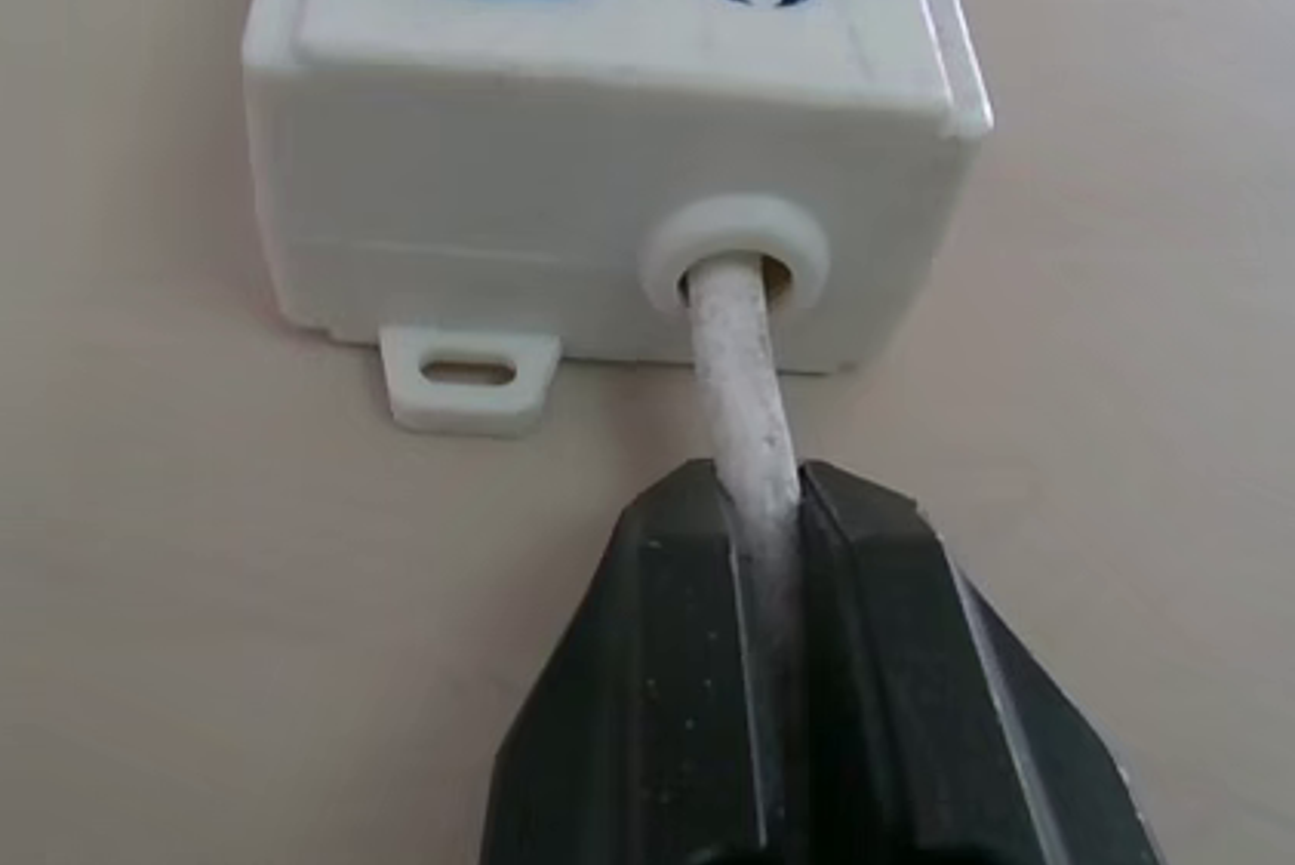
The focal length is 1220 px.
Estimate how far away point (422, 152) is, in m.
0.092
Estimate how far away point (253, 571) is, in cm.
10.0
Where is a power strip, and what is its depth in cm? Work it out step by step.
Location: (607, 23)
Edges: (244, 52), (970, 52)
Size in the image = 970 - 244 = 726 px
True size ~ 5.5 cm
Distance from the camera = focal length * true size / size in the image = 1220 * 5.5 / 726 = 9.2 cm
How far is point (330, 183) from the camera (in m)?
0.094
